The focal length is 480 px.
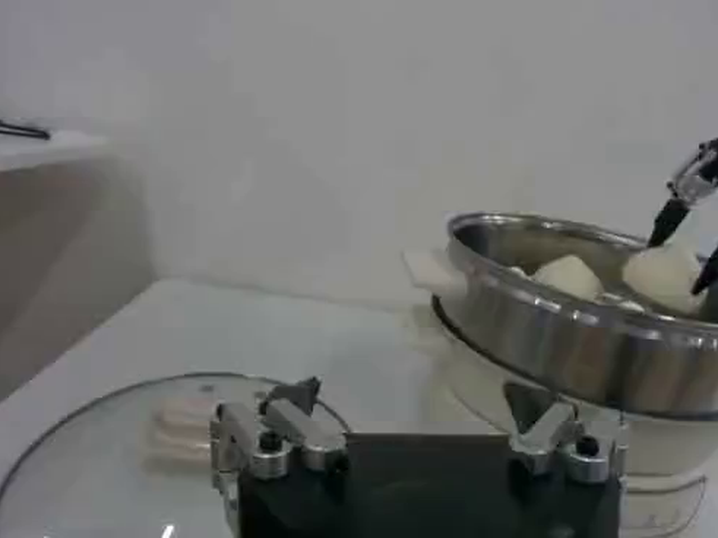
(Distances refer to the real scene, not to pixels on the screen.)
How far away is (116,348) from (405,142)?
0.47 metres

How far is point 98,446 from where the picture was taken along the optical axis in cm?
44.8

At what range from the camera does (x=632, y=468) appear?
0.34 m

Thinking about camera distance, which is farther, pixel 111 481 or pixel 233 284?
pixel 233 284

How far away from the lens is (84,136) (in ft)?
2.38

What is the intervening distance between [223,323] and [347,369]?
197mm

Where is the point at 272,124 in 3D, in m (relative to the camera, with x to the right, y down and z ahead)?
(-0.124, -0.209, 0.711)

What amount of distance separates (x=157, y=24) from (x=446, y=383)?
2.021ft

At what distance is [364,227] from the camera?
0.75 metres

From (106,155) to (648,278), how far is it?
0.75m

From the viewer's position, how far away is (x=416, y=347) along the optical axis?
43.5 centimetres

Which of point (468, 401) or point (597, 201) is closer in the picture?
point (468, 401)

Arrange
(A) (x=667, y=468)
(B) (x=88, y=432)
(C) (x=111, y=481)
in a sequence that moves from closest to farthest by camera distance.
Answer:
(A) (x=667, y=468), (C) (x=111, y=481), (B) (x=88, y=432)

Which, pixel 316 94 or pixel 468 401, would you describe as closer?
pixel 468 401

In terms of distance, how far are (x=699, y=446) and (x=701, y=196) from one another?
23.1 cm

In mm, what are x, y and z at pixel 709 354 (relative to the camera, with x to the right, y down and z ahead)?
(226, 55, 294)

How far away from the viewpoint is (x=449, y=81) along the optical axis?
0.66 m

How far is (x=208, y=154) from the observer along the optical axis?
738mm

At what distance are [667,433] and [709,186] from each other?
0.779 ft

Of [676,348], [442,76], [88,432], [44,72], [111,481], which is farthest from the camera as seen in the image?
[44,72]

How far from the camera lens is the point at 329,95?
0.69 m

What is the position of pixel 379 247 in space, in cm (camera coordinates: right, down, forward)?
(3.4, -3.3, 76.2)

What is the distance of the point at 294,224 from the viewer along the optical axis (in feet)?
2.51
